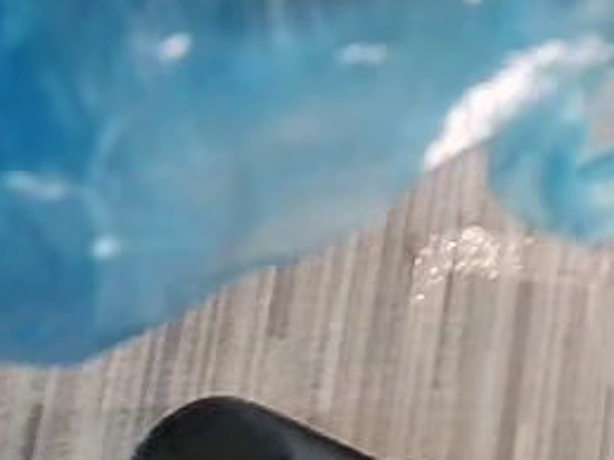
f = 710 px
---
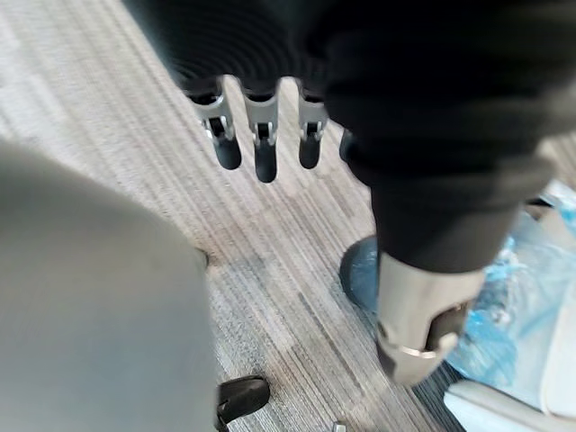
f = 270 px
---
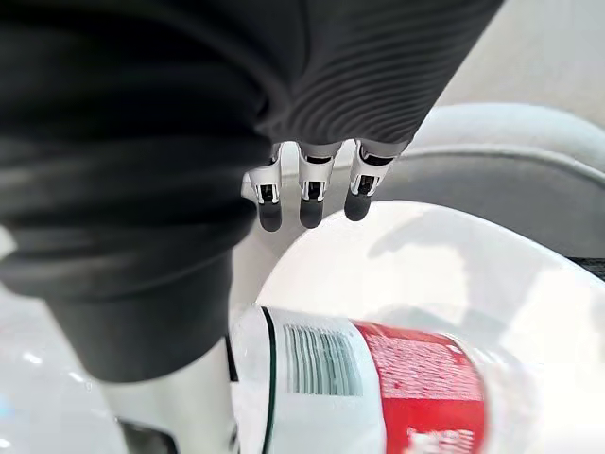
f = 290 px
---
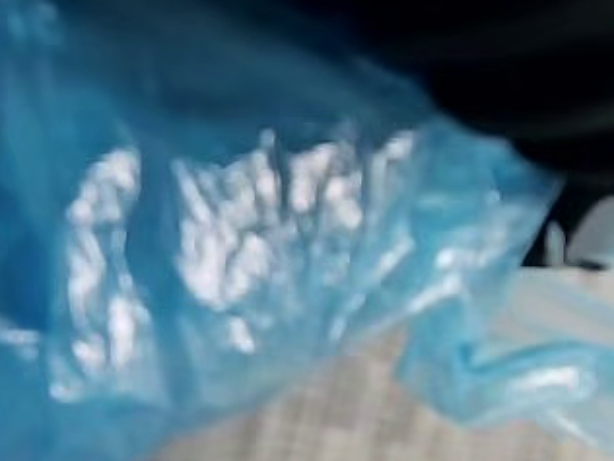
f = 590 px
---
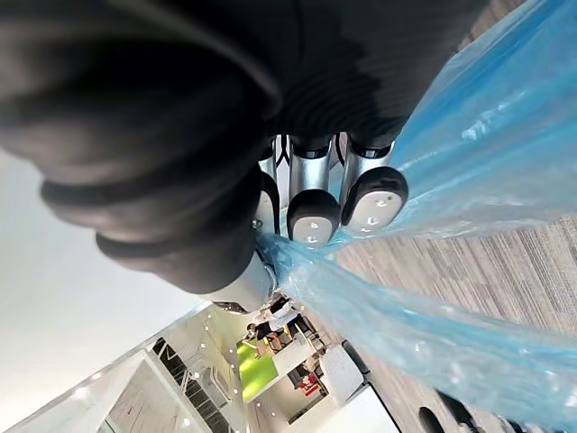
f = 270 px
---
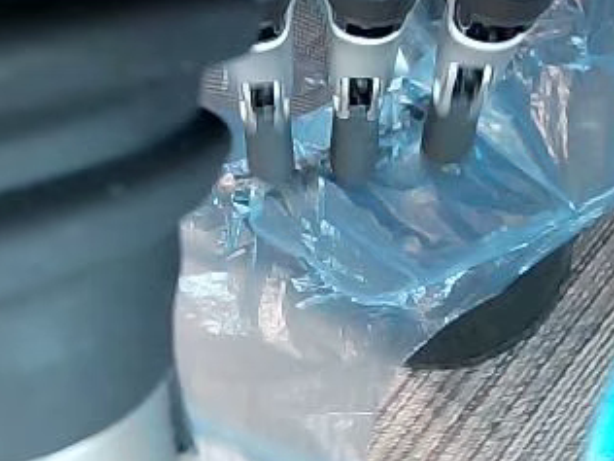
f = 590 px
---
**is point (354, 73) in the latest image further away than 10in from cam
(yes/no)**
No

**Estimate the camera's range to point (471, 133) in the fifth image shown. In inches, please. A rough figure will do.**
Point (471, 133) in the fifth image shown lies at roughly 7in from the camera.

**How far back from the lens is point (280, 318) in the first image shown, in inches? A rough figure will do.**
Point (280, 318) in the first image shown has a depth from the camera of 31in.

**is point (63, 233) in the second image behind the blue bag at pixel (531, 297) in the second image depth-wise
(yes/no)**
No

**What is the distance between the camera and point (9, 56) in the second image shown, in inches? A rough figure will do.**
Looking through the camera, point (9, 56) in the second image shown is about 21in away.

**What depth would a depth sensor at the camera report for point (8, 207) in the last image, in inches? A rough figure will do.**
The camera sees point (8, 207) in the last image at a depth of 2in.

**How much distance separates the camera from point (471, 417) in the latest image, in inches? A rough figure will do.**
The z-distance from the camera to point (471, 417) in the latest image is 14in.

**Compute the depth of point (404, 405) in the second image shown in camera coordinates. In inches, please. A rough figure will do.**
From the look of it, point (404, 405) in the second image shown is 26in from the camera.

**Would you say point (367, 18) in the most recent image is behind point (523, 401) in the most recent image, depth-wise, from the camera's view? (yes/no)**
No

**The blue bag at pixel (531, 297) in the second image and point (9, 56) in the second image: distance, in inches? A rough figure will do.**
The vector from the blue bag at pixel (531, 297) in the second image to point (9, 56) in the second image has a length of 41in.

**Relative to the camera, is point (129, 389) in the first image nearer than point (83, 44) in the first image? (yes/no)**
No

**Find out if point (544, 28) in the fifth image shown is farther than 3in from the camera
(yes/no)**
Yes

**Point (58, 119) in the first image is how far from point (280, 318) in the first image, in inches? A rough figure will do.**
Straight-line distance, point (280, 318) in the first image to point (58, 119) in the first image: 29in.

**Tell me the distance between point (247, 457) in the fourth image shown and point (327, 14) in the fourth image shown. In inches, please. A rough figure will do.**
Between point (247, 457) in the fourth image shown and point (327, 14) in the fourth image shown, the distance is 26in.

